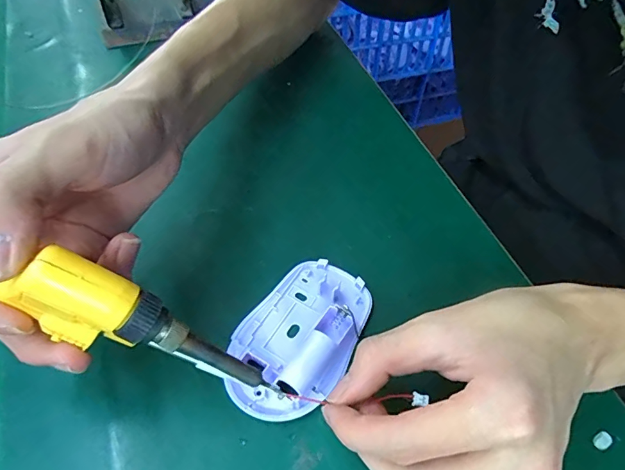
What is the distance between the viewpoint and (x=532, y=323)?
7.39 inches

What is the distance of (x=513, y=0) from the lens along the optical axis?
0.287 m

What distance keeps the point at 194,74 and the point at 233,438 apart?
0.198 m

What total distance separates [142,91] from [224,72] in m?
0.081

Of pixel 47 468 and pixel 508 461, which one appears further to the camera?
pixel 47 468

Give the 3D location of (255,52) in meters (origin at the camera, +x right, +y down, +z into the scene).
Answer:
(-0.040, -0.128, 0.305)

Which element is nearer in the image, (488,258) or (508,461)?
(508,461)

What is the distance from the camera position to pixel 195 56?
25.2cm

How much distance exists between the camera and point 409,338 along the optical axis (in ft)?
0.656

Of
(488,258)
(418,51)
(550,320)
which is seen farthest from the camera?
(418,51)

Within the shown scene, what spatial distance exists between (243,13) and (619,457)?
34.0 cm

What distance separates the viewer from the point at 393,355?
19.8cm

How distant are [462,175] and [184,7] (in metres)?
0.314

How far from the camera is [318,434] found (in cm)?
21.8

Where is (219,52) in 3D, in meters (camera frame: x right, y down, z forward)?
(-0.058, -0.114, 0.271)

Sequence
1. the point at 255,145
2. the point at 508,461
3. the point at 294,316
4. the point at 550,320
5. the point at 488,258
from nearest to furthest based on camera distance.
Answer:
the point at 508,461 < the point at 550,320 < the point at 294,316 < the point at 488,258 < the point at 255,145

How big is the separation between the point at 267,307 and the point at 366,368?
78 mm

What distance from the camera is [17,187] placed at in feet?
0.496

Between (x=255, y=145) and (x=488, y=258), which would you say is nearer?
(x=488, y=258)

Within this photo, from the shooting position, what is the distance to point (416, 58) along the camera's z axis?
0.706 metres

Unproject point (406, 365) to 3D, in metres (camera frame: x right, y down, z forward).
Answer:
(0.044, 0.060, 0.198)

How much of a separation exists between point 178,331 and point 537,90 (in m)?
0.292

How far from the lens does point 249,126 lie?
14.16 inches
